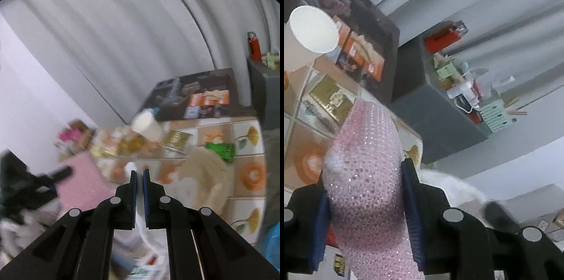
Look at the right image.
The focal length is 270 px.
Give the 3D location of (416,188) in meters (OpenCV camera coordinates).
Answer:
(-0.002, 0.018, 0.099)

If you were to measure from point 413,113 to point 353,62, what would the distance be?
1.736ft

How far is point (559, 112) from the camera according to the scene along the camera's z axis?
127.3cm

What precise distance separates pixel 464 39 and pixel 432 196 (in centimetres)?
125.7

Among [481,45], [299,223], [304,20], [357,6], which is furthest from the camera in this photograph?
[481,45]

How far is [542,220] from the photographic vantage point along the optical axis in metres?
1.45

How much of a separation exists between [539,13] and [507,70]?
1.109 ft

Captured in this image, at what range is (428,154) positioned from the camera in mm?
1424

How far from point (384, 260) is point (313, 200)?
4.1 centimetres

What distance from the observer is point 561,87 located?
4.328ft

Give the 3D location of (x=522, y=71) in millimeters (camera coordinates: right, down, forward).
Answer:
(579, -369, 1418)

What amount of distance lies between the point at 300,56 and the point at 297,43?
0.080 ft

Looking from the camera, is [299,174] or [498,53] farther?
[498,53]

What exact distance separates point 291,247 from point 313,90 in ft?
1.02

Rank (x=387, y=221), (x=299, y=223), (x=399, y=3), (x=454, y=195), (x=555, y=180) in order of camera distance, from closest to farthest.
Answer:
1. (x=299, y=223)
2. (x=387, y=221)
3. (x=454, y=195)
4. (x=399, y=3)
5. (x=555, y=180)

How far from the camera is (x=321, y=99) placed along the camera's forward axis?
34.3cm

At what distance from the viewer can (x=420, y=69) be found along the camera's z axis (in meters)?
0.99

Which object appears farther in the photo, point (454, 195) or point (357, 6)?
point (357, 6)

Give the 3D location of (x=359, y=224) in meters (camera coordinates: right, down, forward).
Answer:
(-0.023, 0.032, 0.094)

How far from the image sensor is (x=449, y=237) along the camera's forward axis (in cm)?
7.8

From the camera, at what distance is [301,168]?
311mm

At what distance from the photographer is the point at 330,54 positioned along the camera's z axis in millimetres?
517
